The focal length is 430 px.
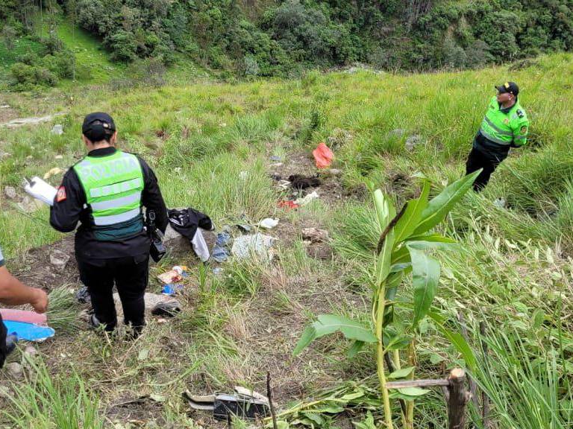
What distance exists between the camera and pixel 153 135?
9100 mm

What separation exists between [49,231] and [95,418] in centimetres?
313

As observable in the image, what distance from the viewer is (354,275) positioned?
124 inches

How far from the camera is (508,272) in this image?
228cm

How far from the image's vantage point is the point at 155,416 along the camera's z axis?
83.7 inches

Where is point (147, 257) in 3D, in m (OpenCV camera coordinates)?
(-0.89, 0.27, 2.68)

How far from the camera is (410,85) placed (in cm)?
931

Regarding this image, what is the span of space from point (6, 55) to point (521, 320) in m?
46.9

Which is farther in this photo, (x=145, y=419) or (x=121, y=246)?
(x=121, y=246)

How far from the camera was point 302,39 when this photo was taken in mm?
56114

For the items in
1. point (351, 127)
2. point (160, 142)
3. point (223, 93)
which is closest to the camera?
point (351, 127)

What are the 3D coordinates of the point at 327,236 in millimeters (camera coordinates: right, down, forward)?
(386, 207, 4033)

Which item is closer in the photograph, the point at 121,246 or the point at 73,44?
the point at 121,246

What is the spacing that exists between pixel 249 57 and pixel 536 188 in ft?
164

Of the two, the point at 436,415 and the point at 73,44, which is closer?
the point at 436,415

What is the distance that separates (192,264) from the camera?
389 cm

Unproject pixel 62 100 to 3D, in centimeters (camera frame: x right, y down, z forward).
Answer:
(-1044, -533, 1943)

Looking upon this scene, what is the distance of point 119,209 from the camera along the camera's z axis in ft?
8.16

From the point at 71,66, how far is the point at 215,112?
3168cm

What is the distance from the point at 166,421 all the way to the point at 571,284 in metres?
2.12

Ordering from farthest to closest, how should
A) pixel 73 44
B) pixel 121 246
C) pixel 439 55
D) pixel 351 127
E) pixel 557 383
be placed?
1. pixel 439 55
2. pixel 73 44
3. pixel 351 127
4. pixel 121 246
5. pixel 557 383

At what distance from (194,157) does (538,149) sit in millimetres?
4924

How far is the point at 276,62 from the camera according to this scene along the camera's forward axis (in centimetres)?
5143
